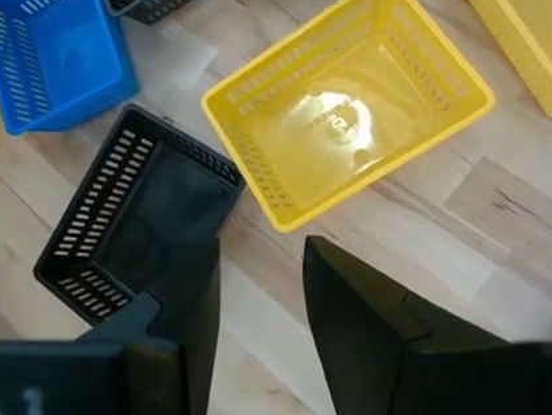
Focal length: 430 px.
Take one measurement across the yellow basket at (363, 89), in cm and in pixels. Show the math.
Physical size ≈ 15.2 cm
Opposite edges: (243, 173), (443, 35)
Size in pixels = √((443 − 243)² + (173 − 35)²) = 243 px
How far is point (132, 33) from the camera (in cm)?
39.5
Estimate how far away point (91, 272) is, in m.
0.369
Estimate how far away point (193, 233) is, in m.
0.354
